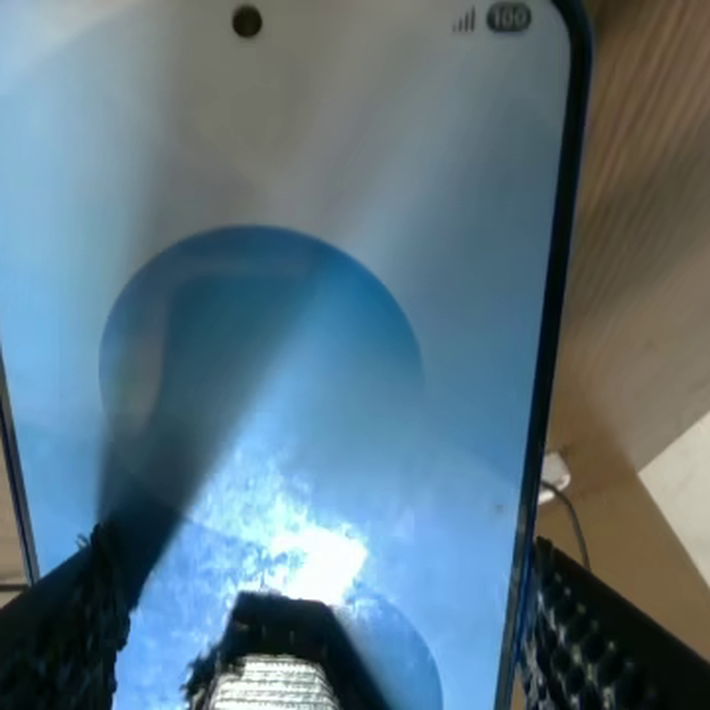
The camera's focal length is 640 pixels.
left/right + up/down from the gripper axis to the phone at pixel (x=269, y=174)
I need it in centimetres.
0.6 left and 5.8 up
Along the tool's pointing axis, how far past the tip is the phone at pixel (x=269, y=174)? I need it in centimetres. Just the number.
0.7
